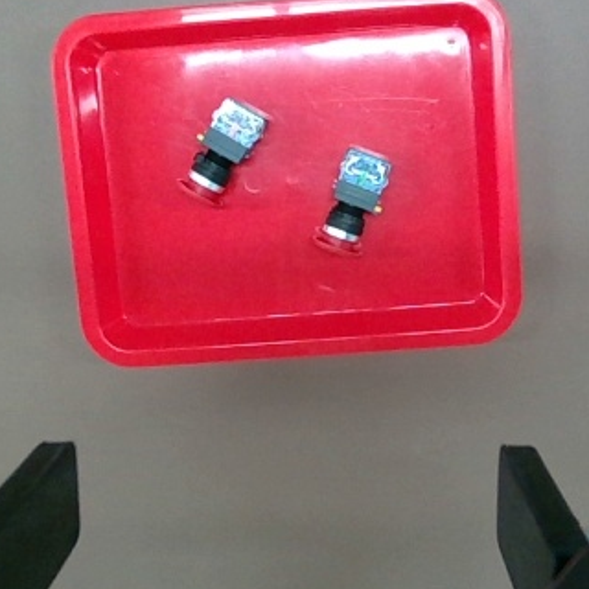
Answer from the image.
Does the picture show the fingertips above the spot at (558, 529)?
yes
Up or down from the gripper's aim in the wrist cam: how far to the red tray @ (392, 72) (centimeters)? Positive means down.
-11.8
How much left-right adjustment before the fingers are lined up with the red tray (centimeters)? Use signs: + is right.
+5.3
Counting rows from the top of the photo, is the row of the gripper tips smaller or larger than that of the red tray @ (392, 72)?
larger
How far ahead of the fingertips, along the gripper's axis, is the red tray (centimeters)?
38.8
